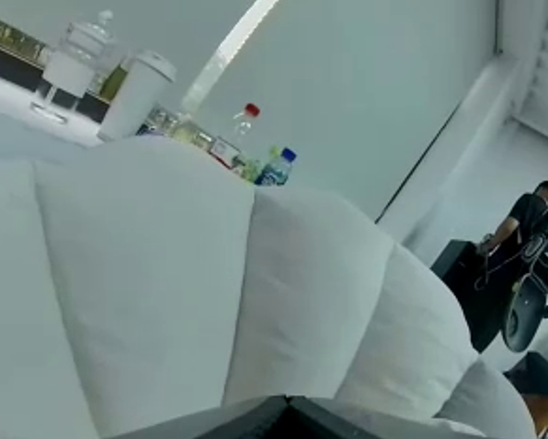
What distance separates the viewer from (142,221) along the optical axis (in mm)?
260

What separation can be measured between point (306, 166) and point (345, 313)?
964 mm

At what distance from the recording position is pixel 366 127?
1.400 m

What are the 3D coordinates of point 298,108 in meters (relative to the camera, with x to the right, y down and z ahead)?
(0.087, -0.412, 1.033)

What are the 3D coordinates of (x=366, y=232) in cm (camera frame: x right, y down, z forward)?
(14.8, 1.9, 44.6)

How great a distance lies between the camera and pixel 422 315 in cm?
39.5

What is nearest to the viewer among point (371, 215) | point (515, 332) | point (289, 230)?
point (289, 230)

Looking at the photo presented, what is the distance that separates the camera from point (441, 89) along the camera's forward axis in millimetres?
1727

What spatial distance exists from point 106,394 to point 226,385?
15.2 cm

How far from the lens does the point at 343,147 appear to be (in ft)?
4.487

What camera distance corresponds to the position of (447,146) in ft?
6.968

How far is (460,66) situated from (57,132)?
235.5 centimetres

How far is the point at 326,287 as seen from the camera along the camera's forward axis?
36.5 cm

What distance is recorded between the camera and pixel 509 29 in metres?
1.775

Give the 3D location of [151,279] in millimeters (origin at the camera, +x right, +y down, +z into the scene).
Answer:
(-115, 54, 251)

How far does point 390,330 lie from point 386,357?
41 mm

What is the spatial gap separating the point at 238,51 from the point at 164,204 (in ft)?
2.196

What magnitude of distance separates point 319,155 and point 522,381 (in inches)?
107.77

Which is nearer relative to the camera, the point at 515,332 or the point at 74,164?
the point at 74,164

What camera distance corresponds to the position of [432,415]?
1.115 feet

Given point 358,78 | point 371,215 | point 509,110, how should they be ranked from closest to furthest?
1. point 358,78
2. point 371,215
3. point 509,110

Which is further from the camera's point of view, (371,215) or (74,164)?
(371,215)

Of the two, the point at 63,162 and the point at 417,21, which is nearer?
the point at 63,162
